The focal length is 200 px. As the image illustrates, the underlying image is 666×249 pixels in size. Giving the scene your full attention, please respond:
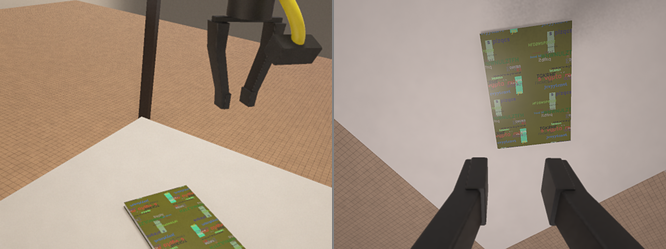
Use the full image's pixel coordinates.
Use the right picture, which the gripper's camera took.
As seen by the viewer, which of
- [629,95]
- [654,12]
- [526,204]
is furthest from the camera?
[526,204]

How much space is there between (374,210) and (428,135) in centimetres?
146.7

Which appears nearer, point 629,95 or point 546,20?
point 546,20

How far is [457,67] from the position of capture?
310mm

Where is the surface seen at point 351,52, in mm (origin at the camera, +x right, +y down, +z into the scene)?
(-228, -109, 302)

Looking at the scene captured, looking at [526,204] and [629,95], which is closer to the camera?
[629,95]

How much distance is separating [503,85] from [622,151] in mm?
258

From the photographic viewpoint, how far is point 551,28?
279 mm

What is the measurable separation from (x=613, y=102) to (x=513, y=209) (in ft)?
0.958

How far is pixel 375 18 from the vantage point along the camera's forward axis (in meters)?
0.283

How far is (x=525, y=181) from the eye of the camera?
0.398m

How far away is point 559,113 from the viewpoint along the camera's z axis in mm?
330

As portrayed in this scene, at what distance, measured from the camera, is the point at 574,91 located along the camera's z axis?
1.064ft

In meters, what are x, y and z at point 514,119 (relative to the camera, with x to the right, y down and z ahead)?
(0.024, -0.007, 0.334)

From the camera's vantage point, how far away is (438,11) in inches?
11.01

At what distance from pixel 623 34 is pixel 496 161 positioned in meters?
0.292

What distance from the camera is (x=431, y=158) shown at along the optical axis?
0.377 meters
